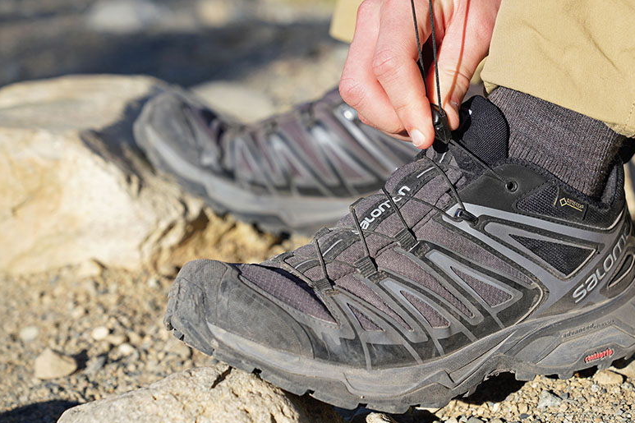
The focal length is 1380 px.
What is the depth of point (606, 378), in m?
0.867
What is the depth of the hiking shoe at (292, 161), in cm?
107.1
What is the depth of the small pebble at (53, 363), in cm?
93.0
